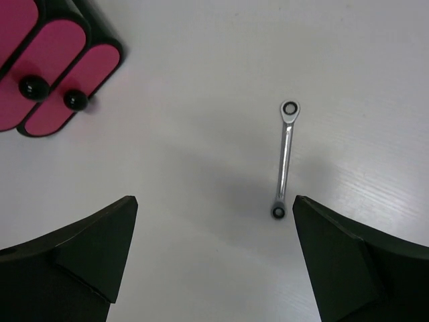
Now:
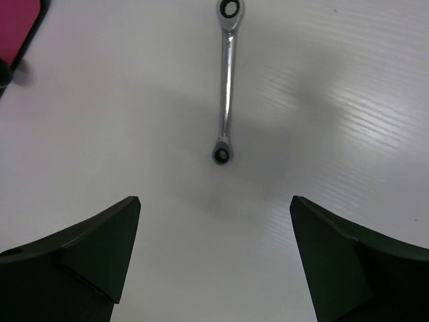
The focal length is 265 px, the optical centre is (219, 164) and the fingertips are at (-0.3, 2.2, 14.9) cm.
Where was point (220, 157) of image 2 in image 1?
[275, 214]
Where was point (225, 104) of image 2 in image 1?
[282, 174]
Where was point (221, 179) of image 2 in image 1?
[277, 232]
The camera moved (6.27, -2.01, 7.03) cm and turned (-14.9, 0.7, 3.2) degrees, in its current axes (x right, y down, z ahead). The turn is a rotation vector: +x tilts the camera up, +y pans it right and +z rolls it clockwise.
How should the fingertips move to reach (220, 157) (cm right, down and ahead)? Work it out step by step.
Match in image 1: (275, 214)
Lens distortion: small
With the camera's turn undone = (275, 214) rotated by (14.9, -0.7, -3.2) degrees = (272, 141)
Parallax in x = 272 − 220 = 52 px
Pixels from centre = 272 − 219 = 53 px
Depth = (focal length × move right − pixels from centre × move ahead) / parallax = (265 × 6.27 − 53 × 7.03) / 52 = (1661.55 − 372.59) / 52 = 1288.96 / 52 = 24.8 cm
Right of the camera = (x − centre x) × depth / focal length = (220 − 219) × 24.8 / 265 = 0.1 cm
Down from the camera = (y − centre y) × depth / focal length = (157 − 164) × 24.8 / 265 = -0.7 cm
Offset = (right, down, depth) − fingertips = (0.1, -0.7, 24.8) − (-0.3, 2.2, 14.9) = (0.4, -2.9, 9.9) cm
Between the fingers? no
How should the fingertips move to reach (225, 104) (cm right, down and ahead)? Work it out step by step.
Match in image 1: (282, 174)
Lens distortion: small
With the camera's turn undone = (282, 174) rotated by (14.9, -0.7, -3.2) degrees = (279, 101)
Parallax in x = 279 − 225 = 54 px
Pixels from centre = 279 − 219 = 60 px
Depth = (focal length × move right − pixels from centre × move ahead) / parallax = (265 × 6.27 − 60 × 7.03) / 54 = (1661.55 − 421.8) / 54 = 1239.75 / 54 = 23.0 cm
Right of the camera = (x − centre x) × depth / focal length = (225 − 219) × 23.0 / 265 = 0.5 cm
Down from the camera = (y − centre y) × depth / focal length = (104 − 164) × 23.0 / 265 = -5.2 cm
Offset = (right, down, depth) − fingertips = (0.5, -5.2, 23.0) − (-0.3, 2.2, 14.9) = (0.8, -7.4, 8.1) cm
Between the fingers? no
